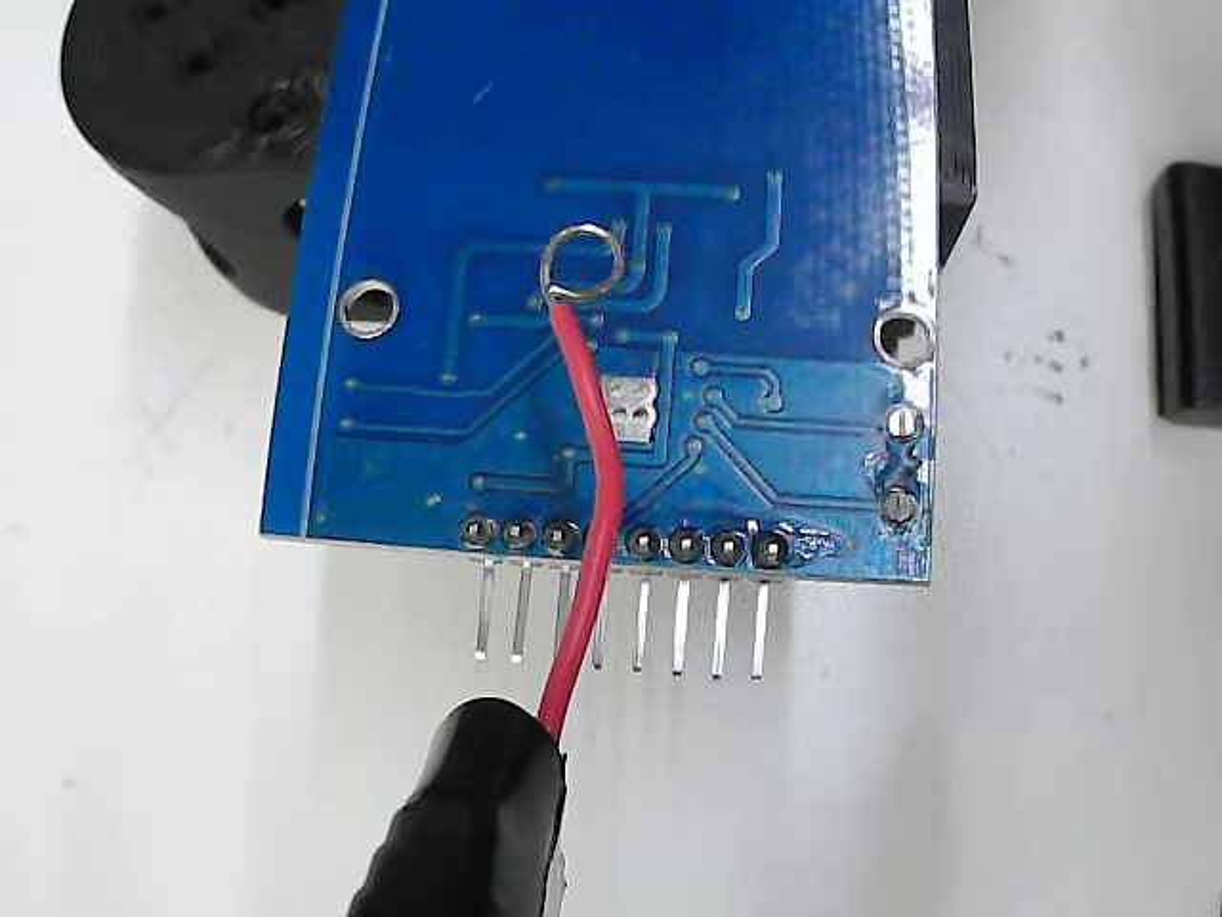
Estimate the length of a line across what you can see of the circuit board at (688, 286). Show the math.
True size ≈ 8.7 cm
Edge pixels: (297, 279), (937, 292)
Apparent size = √((937 - 297)² + (292 - 279)²) = 640 px
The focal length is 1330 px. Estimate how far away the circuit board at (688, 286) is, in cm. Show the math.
Distance from the camera = focal length · true size / apparent size = 1330 · 8.7 / 640 = 18.1 cm
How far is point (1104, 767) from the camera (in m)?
0.229
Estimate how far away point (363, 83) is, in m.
0.182
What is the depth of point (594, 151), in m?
0.177
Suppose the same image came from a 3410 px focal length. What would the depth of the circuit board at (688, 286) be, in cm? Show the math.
Distance from the camera = focal length · true size / apparent size = 3410 · 8.7 / 640 = 46.4 cm
